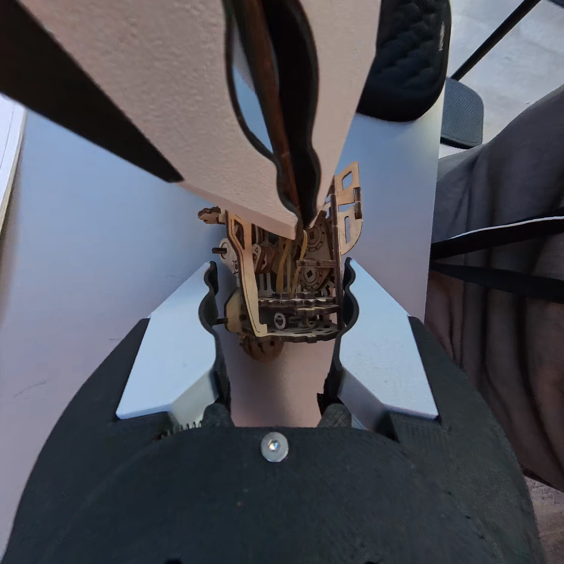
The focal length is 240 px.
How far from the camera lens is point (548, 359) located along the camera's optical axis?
16.2 cm

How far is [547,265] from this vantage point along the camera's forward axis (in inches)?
6.11

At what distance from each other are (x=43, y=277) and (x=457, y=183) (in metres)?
0.35

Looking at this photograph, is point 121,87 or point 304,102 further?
point 304,102

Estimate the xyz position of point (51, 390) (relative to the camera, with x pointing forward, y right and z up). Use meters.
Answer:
(0.143, -0.139, -0.066)

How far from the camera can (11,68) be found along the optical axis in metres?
0.03

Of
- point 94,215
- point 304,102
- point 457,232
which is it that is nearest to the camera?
point 304,102

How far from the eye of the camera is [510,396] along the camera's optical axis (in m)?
0.19

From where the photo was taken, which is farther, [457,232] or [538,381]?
[457,232]

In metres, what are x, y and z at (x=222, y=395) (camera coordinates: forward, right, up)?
(0.078, -0.020, -0.037)

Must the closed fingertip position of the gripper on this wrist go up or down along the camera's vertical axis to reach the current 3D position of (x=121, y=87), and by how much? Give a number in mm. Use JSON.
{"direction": "up", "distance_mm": 18}

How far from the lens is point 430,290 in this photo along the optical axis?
0.23m

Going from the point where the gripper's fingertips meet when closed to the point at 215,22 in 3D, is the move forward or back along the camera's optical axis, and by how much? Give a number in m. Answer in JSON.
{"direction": "back", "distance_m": 0.113}

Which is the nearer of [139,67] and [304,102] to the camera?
[139,67]

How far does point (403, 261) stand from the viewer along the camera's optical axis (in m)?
0.20

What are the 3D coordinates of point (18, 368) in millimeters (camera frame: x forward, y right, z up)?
(139, -155, -51)

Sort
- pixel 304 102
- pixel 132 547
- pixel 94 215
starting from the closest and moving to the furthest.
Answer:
1. pixel 132 547
2. pixel 304 102
3. pixel 94 215

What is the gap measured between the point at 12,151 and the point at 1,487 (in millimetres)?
195

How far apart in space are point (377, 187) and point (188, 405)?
0.20 metres

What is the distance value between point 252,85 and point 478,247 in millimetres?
212

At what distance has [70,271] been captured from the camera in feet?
0.48

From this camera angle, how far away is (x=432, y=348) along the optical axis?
0.251 ft

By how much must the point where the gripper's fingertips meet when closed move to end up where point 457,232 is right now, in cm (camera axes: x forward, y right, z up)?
(6.9, 16.6, 3.2)

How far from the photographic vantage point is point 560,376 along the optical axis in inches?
6.23

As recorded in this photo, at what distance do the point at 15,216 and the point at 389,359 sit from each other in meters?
0.21

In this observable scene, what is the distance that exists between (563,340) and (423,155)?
17.0 centimetres

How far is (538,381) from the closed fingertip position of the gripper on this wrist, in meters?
0.20
